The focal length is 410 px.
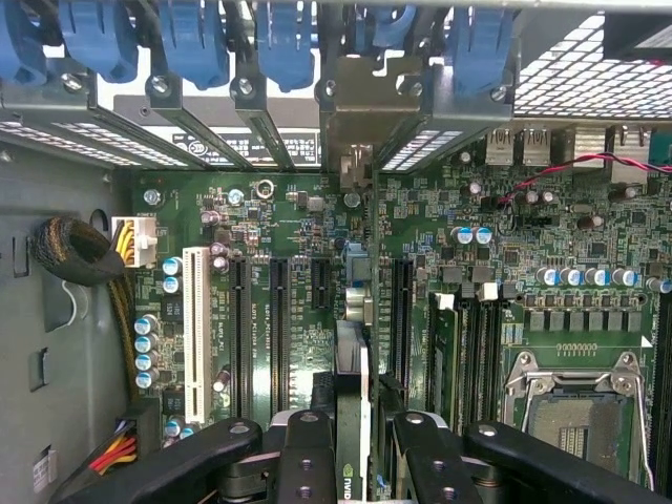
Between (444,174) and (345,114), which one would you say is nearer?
(345,114)

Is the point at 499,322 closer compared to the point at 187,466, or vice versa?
the point at 187,466

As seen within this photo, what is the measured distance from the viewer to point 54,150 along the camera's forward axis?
5.76 inches

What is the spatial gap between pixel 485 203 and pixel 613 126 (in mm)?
62

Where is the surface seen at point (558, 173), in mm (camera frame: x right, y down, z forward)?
(114, -43, 210)

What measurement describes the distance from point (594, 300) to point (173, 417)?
0.23 metres

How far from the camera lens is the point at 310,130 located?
0.13m

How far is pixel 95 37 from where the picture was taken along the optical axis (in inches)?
3.29

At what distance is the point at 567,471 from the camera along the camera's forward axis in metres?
0.08

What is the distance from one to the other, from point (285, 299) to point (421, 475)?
0.14 m

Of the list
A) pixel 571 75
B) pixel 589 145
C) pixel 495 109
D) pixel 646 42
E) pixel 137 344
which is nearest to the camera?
pixel 646 42

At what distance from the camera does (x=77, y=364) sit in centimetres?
17.4

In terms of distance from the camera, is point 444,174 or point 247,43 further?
point 444,174

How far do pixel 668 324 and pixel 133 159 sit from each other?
0.896 ft

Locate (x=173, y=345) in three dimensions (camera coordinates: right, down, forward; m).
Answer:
(-0.082, 0.046, 0.210)

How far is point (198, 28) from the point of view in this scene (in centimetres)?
8.2

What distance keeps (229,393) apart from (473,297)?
0.431 ft

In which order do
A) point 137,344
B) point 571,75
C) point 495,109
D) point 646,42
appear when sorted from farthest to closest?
1. point 137,344
2. point 571,75
3. point 495,109
4. point 646,42

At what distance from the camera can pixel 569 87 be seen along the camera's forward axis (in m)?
0.14

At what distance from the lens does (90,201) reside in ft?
0.60

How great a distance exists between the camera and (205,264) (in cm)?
20.1

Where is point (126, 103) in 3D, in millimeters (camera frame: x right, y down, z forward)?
(-54, -39, 105)

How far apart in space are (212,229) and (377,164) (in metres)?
0.09
